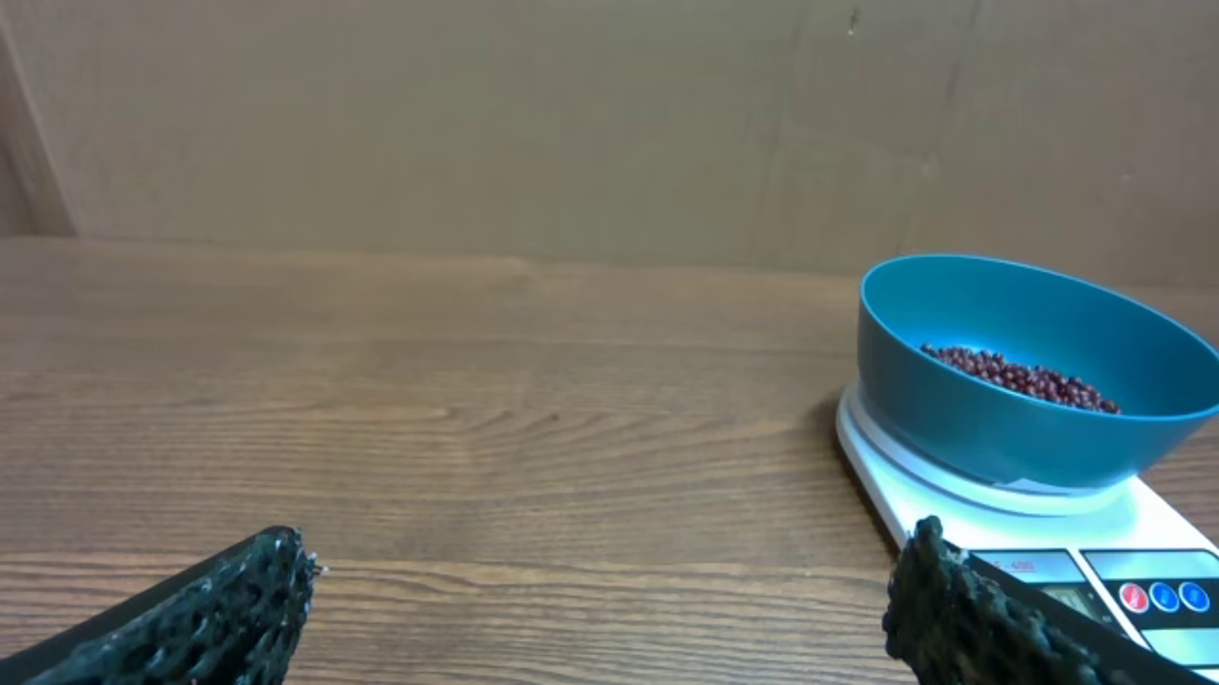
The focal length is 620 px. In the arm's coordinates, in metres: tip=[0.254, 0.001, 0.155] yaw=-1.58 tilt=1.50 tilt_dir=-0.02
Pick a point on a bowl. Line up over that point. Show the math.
Bowl: at (991, 408)
Spot straight below the gripper: below the picture
Offset right in the picture ≈ 0.172 m
Offset up in the picture ≈ 0.154 m
Picture right, in the arm's axes = (cos(yaw), sin(yaw)) = (cos(-1.58), sin(-1.58)) = (-0.009, -1.000)
Picture up, in the arm's axes = (-sin(yaw), cos(yaw)) = (1.000, -0.009)
Move = offset right · picture right + offset up · picture up = 0.172 · (-0.009, -1.000) + 0.154 · (1.000, -0.009) = (0.152, -0.173) m
New position = tip + move = (0.254, 0.001) + (0.152, -0.173) = (0.406, -0.172) m
Distance to move = √(0.152² + (-0.173)²) = 0.230 m
Already lined up (within 0.02 m)? 0.230 ≥ 0.02, so no
